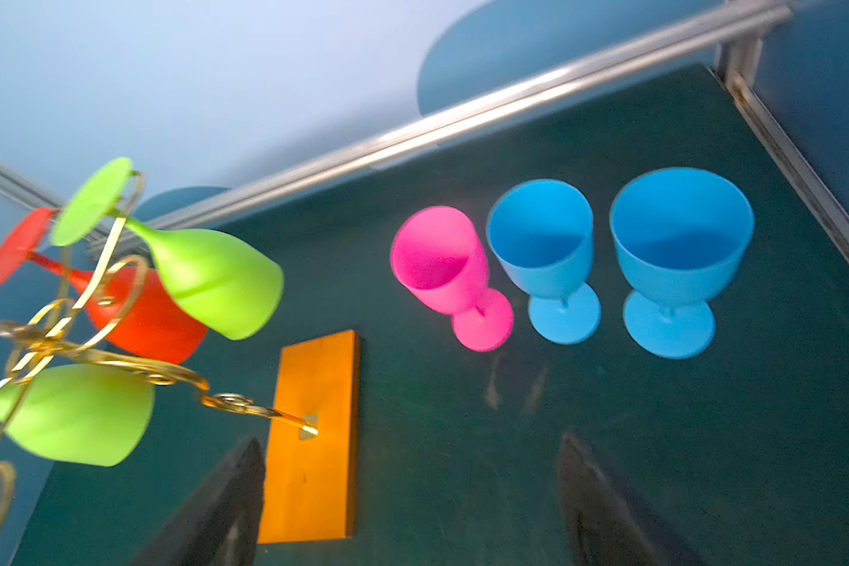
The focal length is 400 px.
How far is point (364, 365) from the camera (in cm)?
52.3
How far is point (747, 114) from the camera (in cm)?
47.3
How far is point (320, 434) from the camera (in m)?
0.479
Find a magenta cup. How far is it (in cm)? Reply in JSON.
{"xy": [440, 264], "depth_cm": 42.8}
